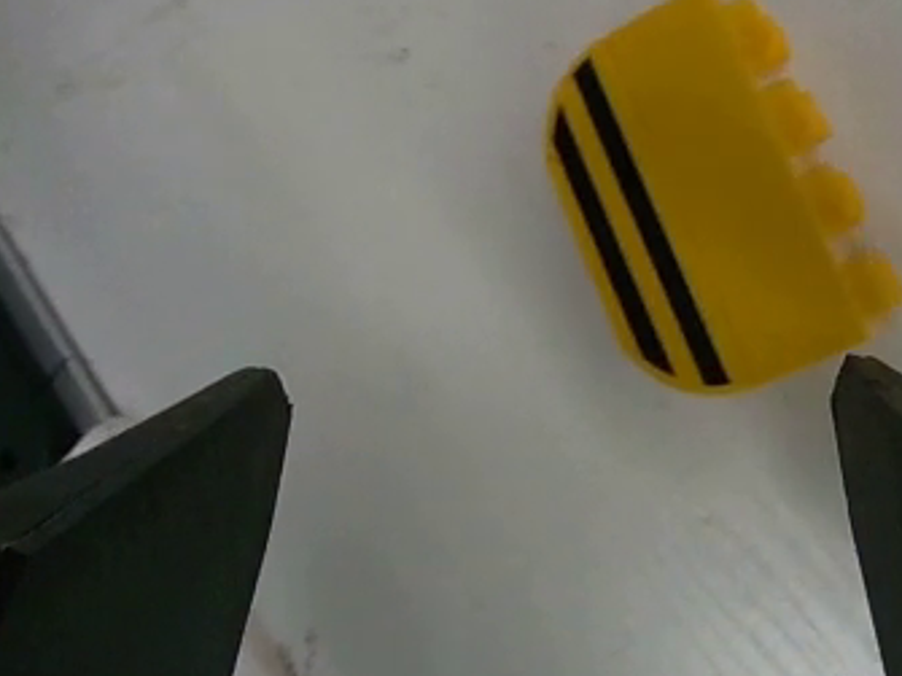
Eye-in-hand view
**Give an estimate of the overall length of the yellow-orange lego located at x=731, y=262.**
6.2 cm or so.

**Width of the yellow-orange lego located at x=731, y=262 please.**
About 4.2 cm across.

